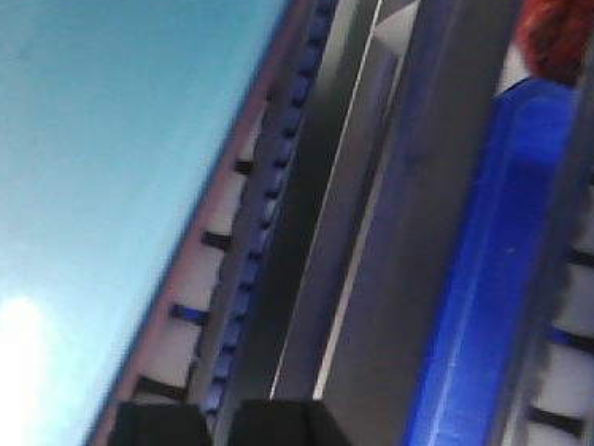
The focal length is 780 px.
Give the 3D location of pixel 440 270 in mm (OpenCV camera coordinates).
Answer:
(56, 19, 317)

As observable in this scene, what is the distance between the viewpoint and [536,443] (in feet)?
1.126

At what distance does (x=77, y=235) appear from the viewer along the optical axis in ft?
0.950

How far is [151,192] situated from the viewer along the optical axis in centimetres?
29.3

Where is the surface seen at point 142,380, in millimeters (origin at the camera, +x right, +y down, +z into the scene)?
(-65, 66, 324)

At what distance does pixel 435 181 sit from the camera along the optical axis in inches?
12.68

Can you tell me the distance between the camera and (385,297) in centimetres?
31.4

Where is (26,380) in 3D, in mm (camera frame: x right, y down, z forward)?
(-99, 58, 281)

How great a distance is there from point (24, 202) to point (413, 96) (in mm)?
160

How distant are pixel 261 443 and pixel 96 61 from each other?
0.751ft

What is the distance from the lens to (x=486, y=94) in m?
0.329

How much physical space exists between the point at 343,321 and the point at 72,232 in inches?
4.37

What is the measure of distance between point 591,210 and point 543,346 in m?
0.062

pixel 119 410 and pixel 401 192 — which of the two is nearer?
pixel 119 410

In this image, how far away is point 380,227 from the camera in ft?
1.043

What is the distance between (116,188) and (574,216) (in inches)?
7.79

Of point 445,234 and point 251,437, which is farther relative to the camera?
point 445,234

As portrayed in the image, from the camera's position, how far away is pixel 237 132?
214 mm

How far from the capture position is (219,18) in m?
0.302

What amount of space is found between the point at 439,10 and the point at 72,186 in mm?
166
